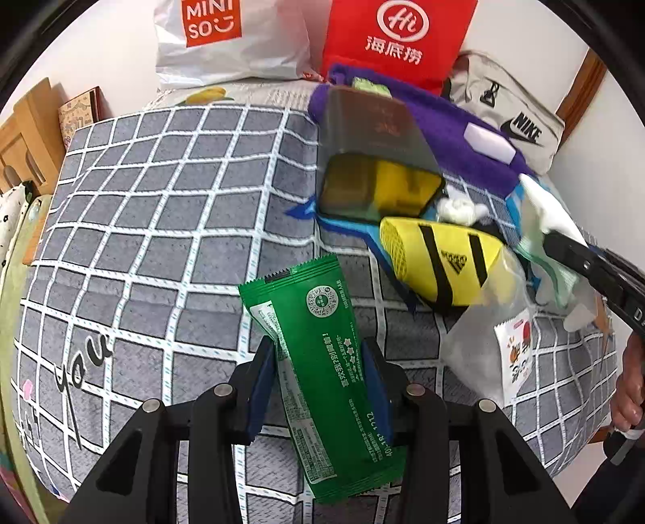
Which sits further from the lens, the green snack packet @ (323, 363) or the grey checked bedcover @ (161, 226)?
grey checked bedcover
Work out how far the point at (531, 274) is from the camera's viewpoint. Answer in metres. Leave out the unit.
0.201
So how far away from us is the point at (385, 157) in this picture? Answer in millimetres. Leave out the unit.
129
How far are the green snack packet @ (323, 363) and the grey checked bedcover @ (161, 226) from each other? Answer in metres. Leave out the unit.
0.146
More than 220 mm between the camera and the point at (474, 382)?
No.
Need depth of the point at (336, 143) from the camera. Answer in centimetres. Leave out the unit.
13.1
